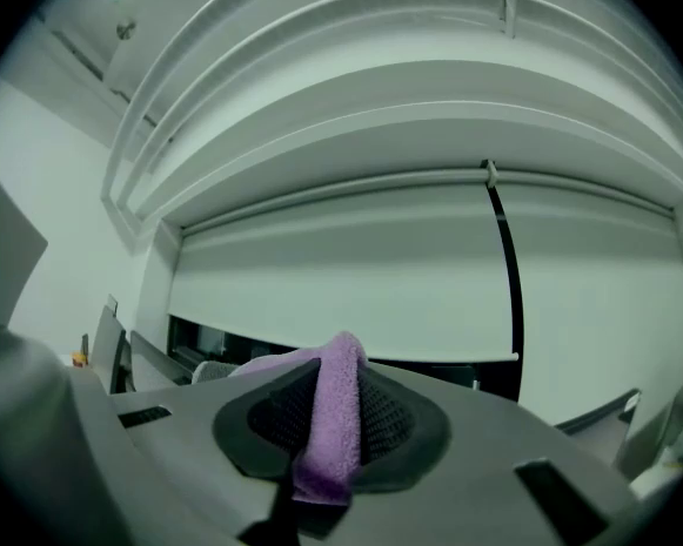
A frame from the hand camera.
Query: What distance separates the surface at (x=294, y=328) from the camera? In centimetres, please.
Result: Its depth is about 59.2 cm.
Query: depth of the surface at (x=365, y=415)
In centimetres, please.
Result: Estimated at 8.3 cm.
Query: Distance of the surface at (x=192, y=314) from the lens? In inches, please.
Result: Its depth is about 32.1 in.
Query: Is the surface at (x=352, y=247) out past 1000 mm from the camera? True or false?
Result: False
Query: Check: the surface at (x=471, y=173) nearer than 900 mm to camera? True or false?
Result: True
